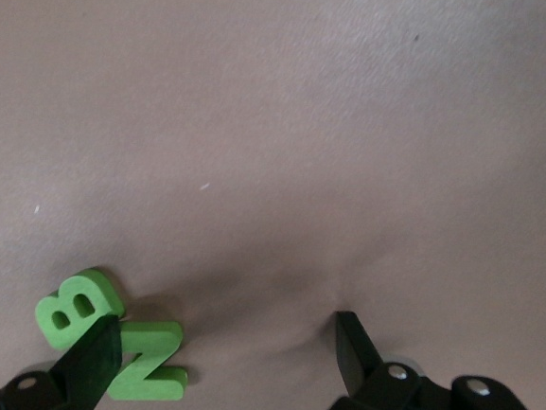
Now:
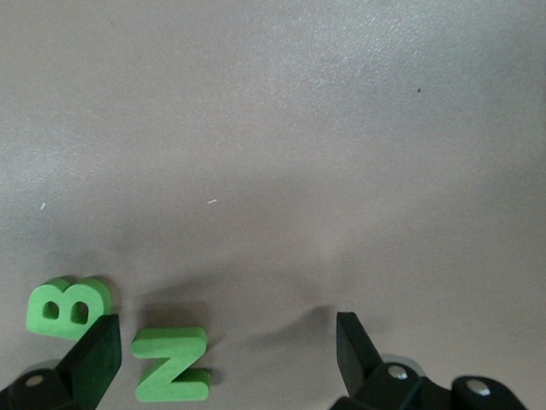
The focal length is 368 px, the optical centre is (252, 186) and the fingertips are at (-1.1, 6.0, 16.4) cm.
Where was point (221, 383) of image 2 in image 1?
[199, 384]
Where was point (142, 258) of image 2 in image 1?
[140, 254]
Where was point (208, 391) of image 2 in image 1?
[183, 391]
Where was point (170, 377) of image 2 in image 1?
[143, 374]
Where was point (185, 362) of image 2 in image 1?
[158, 358]
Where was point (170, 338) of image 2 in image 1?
[142, 332]
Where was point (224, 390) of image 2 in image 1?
[202, 391]
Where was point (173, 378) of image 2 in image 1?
[146, 375]
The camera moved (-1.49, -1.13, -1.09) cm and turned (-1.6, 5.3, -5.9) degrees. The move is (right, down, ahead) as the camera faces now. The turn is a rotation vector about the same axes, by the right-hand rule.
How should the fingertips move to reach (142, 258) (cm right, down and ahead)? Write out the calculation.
In image 1: (140, 254)
Lens distortion: small
Corrected for the turn = (140, 254) rotated by (1.6, -5.3, 5.9) degrees = (96, 232)
Disparity in x = 96 - 142 = -46 px
Pixels from centre = 96 - 252 = -156 px
Depth = (focal length * move right - pixels from centre * move ahead) / disparity = (368 * (-1.49) - (-156) * (-1.09)) / (-46) = (-548.32 - 170.04) / (-46) = -718.36 / (-46) = 15.6 cm
Right of the camera = (x - centre x) * depth / focal length = (142 - 252) * 15.6 / 368 = -4.7 cm
Down from the camera = (y - centre y) * depth / focal length = (258 - 186) * 15.6 / 368 = 3.1 cm
From the fingertips = (right, down, depth) - fingertips = (-4.7, 3.1, 15.6) - (-1.1, 6.0, 16.4) = (-3.6, -2.9, -0.8) cm
Between the fingers? no
